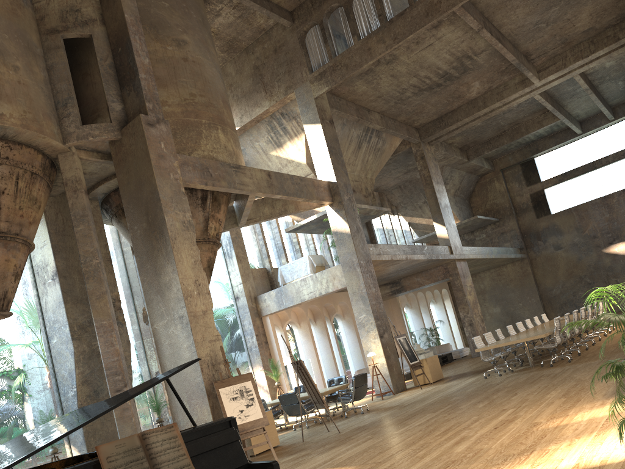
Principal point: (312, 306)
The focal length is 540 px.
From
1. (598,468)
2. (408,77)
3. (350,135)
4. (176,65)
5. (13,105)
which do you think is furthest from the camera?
(350,135)

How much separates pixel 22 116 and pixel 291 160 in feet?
33.2

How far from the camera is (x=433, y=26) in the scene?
14532 mm

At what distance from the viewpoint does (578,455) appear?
4957 millimetres

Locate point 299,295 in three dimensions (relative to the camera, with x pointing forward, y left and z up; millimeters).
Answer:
(16991, 416, 374)

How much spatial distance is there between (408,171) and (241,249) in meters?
10.5

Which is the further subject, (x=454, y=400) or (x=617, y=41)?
(x=617, y=41)

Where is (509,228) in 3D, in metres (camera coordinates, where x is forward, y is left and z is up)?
(28.57, -10.48, 4.17)

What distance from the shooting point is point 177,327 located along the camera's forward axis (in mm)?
9410

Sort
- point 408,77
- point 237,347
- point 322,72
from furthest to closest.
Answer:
point 237,347
point 408,77
point 322,72

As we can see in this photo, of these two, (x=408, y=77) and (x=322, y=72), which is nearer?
(x=322, y=72)

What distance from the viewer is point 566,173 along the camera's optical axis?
2697cm

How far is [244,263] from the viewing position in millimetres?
18263

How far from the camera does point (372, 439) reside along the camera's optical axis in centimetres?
864

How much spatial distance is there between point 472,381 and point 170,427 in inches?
453

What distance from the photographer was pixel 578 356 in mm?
12496

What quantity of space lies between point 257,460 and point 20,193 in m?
6.29

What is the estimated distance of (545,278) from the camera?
2796 cm

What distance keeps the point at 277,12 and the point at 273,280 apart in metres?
8.36

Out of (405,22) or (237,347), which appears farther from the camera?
(237,347)

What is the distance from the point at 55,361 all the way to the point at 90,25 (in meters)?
6.82

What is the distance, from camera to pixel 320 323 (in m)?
20.4

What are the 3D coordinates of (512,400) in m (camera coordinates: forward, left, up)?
(8.81, -3.28, -1.54)
